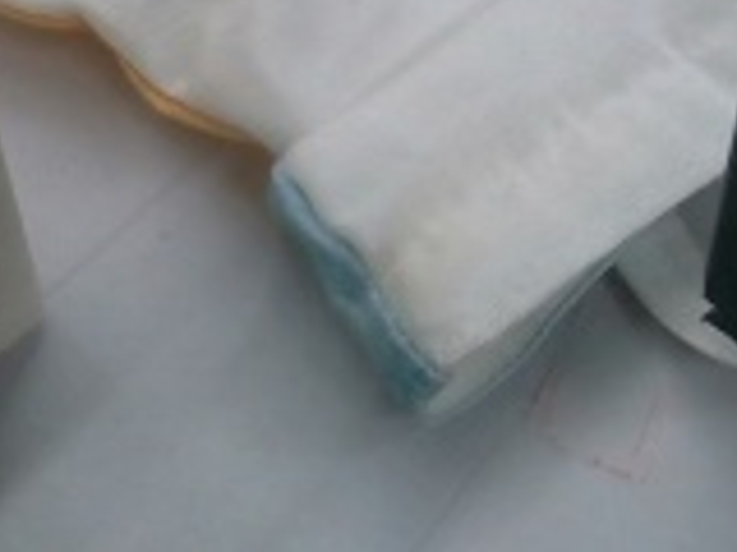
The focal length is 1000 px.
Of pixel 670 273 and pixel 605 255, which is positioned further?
pixel 670 273

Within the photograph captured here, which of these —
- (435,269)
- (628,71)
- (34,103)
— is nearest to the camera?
(435,269)

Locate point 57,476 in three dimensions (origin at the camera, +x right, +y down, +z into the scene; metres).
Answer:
(-0.060, 0.039, 0.191)

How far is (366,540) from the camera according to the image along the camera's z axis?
194 millimetres

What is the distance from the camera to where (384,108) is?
19.7 cm

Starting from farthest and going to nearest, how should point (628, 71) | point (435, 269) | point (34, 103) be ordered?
point (34, 103) > point (628, 71) > point (435, 269)

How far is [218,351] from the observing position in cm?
20.9

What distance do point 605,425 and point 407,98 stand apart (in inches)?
3.10

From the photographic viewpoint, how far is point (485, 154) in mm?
194

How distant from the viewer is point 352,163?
0.190 m

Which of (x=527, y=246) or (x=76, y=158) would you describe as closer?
(x=527, y=246)

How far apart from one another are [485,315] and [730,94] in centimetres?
7.2

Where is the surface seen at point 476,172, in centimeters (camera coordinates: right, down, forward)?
(2.0, -2.0, 19.2)

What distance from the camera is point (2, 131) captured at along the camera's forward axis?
9.05 inches

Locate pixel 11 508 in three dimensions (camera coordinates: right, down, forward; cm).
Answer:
(-6.8, 4.4, 18.6)

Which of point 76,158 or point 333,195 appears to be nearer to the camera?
point 333,195

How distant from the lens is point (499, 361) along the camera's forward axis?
0.691ft

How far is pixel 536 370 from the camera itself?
21.8 centimetres

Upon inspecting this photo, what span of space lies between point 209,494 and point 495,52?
105 millimetres

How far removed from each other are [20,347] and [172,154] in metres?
0.059

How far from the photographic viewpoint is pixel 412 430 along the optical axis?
206mm

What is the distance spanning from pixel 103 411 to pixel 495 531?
80 millimetres

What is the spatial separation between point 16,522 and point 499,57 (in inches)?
5.18
